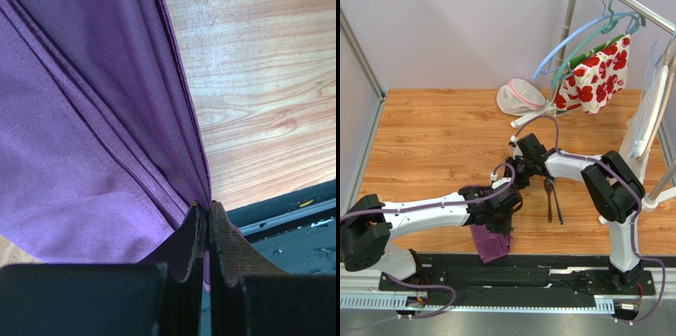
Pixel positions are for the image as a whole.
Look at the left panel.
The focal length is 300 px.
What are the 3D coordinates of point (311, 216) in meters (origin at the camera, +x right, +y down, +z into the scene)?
(0.120, 0.041, 0.240)

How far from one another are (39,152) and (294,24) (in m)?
0.154

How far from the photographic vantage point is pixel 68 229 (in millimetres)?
199

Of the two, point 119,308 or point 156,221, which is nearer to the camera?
point 119,308

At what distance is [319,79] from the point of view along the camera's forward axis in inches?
6.92

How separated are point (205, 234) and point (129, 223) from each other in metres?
0.107

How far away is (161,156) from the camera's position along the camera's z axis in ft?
0.585

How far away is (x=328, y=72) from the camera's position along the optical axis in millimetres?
174

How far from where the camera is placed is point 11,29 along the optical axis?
143 millimetres

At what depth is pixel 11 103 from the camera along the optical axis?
0.159 metres

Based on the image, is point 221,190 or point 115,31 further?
point 221,190

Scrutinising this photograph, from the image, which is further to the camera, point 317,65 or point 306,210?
point 306,210

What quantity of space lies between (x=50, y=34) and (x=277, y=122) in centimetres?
13.3

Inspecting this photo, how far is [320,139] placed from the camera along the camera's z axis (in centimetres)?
19.8

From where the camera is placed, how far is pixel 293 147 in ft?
0.652

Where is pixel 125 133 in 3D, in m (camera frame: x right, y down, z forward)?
(-0.022, -0.019, 0.171)

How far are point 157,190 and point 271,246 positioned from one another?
11.9 cm
